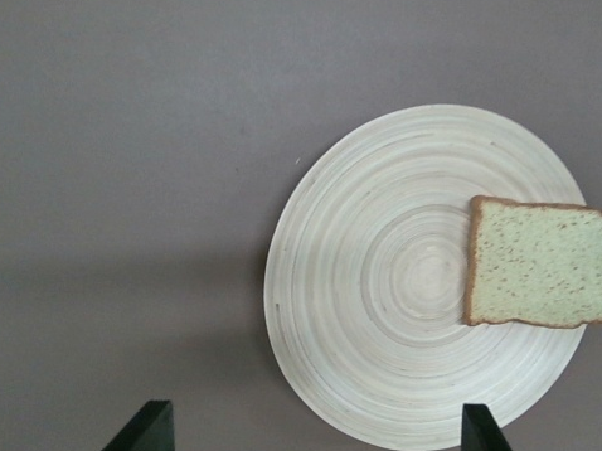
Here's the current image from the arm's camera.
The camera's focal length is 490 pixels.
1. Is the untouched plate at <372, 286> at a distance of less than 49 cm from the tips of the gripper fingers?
Yes.
